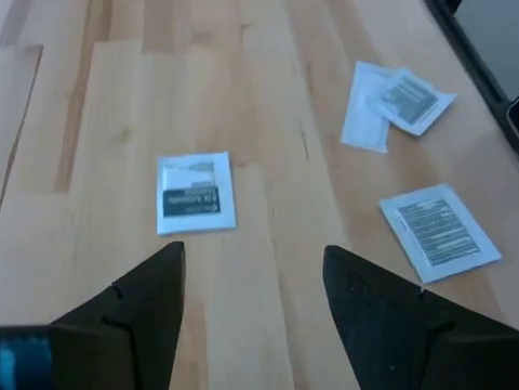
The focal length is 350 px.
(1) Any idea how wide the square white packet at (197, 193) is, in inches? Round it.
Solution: 2 in
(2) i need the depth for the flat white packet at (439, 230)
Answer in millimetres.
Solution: 219 mm
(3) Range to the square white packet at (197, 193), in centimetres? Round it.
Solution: 23 cm
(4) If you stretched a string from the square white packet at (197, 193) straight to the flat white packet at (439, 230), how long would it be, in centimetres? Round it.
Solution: 16 cm
